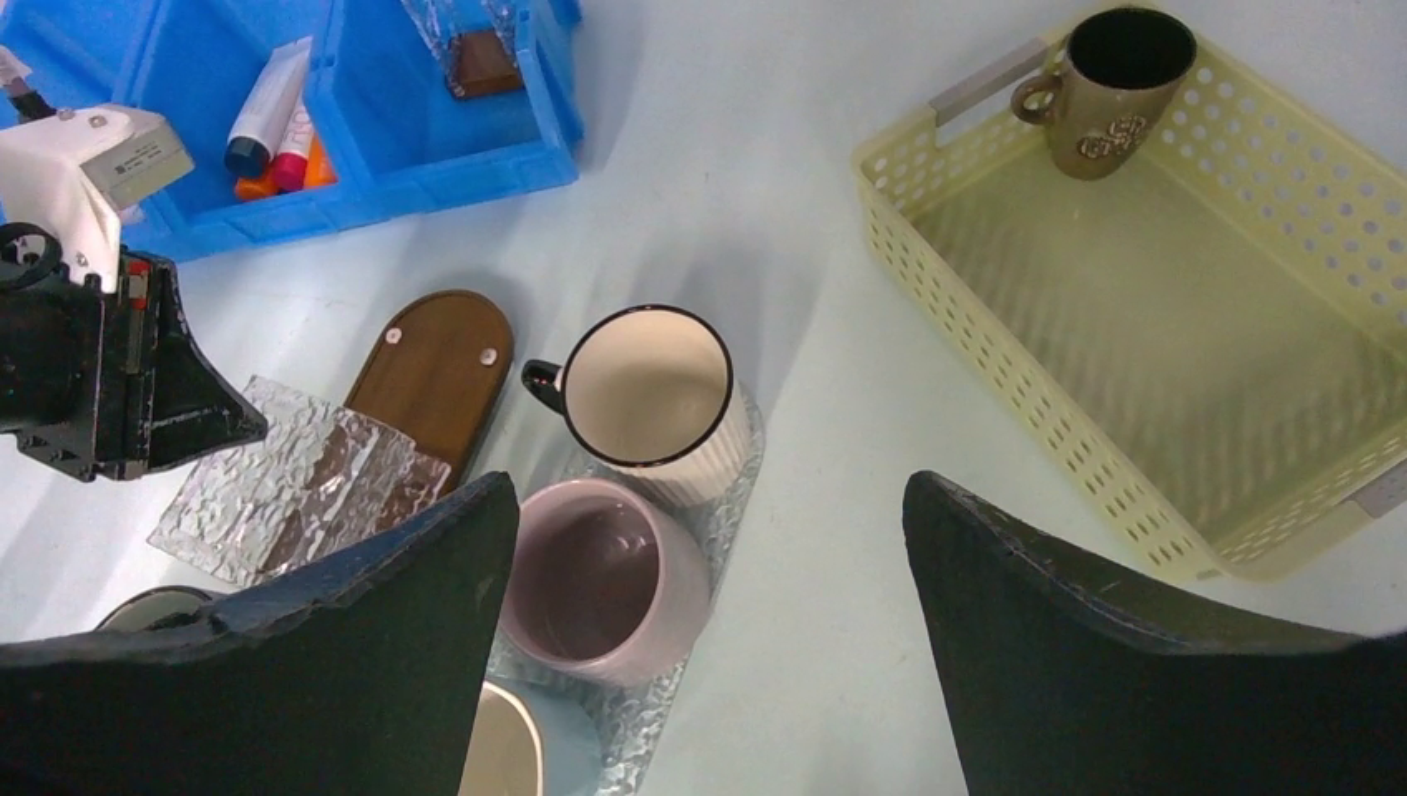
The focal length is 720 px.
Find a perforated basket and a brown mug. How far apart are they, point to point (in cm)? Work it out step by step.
Perforated basket: pixel (1165, 299), depth ≈ 42.6 cm
Brown mug: pixel (1100, 98), depth ≈ 39.8 cm
Difference across the image ≈ 12.2 cm
Depth difference = 42.6 − 39.8 = 2.8 cm
Total distance = √(difference across the image² + depth difference²) = √(12.2² + 2.8²) = 12.5 cm
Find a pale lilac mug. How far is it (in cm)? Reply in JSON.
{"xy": [603, 621], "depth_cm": 40.3}
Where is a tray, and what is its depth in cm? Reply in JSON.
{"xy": [628, 712], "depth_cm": 39.2}
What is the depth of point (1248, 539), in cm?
35.0
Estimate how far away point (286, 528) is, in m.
0.359
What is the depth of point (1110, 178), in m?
0.464
